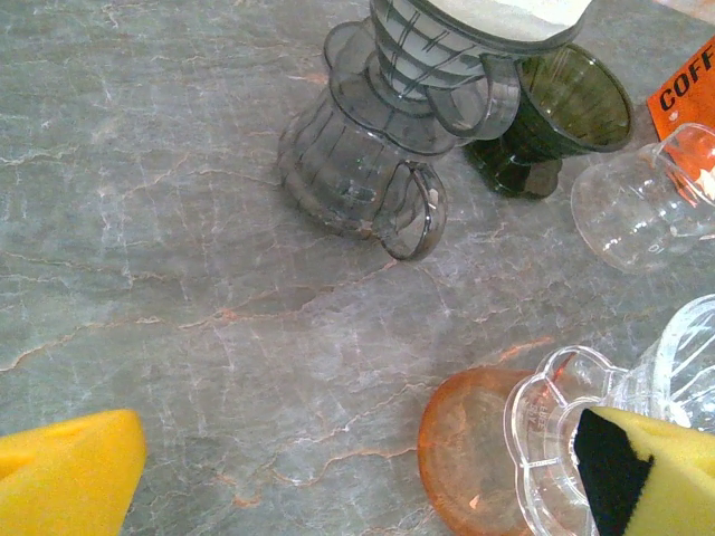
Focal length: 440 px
the grey dripper at pixel [436, 56] from fingertips, gripper axes (cm): right 3.1, up 7.2, forward 12.9
range to the grey ribbed carafe at pixel [346, 168] from gripper tips (cm): 18.5
